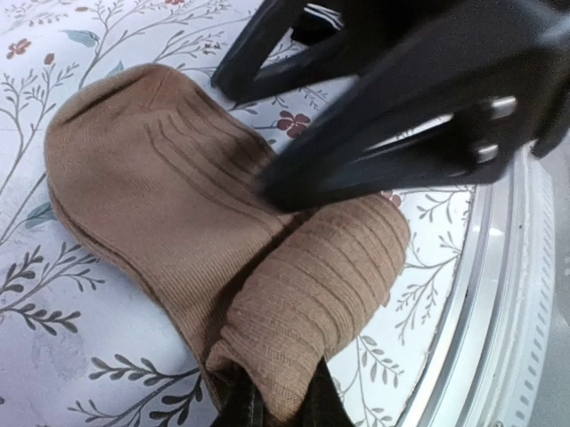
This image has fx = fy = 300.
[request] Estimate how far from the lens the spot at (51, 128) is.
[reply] 8.7 centimeters.
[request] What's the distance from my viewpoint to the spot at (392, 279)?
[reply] 9.8 centimeters.
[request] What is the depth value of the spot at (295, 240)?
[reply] 9.3 centimeters.
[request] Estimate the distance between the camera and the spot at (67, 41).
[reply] 12.2 centimeters.
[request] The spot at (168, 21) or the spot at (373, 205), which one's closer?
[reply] The spot at (373, 205).
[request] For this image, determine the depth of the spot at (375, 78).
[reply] 5.8 centimeters.
